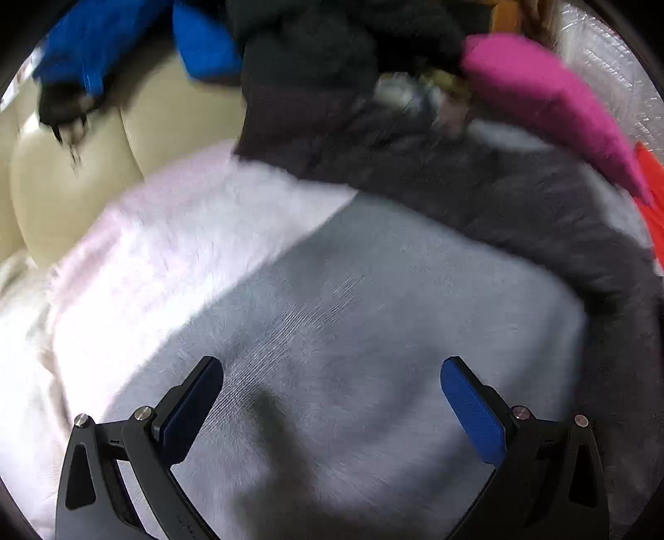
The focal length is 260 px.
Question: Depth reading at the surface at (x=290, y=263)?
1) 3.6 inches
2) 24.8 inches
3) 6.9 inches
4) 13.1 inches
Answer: 3

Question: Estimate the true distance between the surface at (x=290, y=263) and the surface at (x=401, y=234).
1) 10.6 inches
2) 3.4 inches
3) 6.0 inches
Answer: 2

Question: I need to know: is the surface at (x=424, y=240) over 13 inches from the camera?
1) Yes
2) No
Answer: 2

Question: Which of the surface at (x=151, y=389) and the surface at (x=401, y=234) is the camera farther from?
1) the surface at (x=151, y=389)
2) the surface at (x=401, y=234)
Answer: 2

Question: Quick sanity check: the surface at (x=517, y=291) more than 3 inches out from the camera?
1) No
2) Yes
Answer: 2

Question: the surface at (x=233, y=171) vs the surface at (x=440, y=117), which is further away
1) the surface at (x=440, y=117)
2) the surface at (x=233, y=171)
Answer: 1

